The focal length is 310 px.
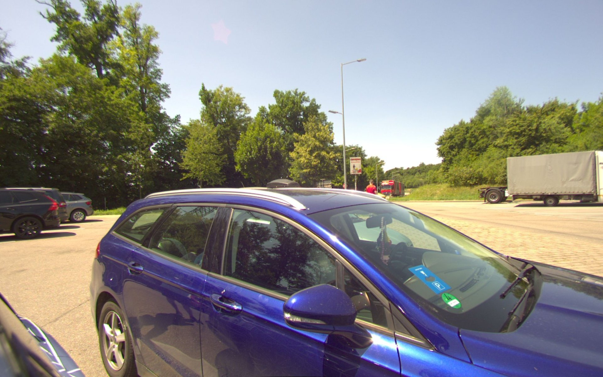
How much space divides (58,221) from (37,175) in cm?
1732

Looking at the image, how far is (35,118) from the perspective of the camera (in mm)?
26145

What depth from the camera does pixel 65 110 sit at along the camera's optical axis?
89.3 ft

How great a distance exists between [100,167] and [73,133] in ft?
10.5

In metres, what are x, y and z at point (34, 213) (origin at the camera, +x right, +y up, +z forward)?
(-8.66, -0.84, 10.34)

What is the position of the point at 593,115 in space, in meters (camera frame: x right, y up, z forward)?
(32.61, 7.71, 34.41)

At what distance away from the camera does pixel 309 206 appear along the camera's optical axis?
8.46 ft

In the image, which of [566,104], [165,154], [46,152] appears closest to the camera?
[46,152]

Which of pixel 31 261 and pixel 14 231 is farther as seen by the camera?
pixel 14 231

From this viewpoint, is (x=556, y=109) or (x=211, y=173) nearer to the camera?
(x=211, y=173)

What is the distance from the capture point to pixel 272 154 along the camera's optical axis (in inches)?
1380

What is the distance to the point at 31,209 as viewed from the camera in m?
10.3

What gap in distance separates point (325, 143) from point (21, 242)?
65.4ft

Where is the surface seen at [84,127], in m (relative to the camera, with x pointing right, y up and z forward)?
(-17.14, 4.71, 25.31)

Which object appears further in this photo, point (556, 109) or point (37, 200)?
point (556, 109)

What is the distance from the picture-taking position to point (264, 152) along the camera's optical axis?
34.8 meters

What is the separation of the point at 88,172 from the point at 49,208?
19968 millimetres

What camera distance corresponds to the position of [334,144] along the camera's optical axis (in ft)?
80.0

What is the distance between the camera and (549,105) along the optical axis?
132ft

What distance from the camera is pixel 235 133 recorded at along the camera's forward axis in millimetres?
52819

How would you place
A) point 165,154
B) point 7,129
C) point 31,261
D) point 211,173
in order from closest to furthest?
point 31,261
point 7,129
point 211,173
point 165,154

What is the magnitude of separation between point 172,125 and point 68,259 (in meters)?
38.4

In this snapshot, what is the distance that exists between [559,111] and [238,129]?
1685 inches
